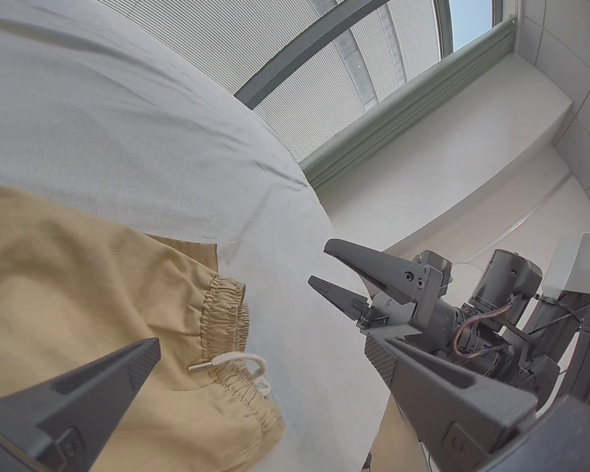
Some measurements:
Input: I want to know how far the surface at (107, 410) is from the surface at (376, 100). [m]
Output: about 1.960 m
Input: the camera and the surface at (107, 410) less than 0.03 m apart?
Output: nope
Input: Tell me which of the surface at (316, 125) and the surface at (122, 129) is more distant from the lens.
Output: the surface at (316, 125)
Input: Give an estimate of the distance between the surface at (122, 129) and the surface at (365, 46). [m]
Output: about 1.519 m
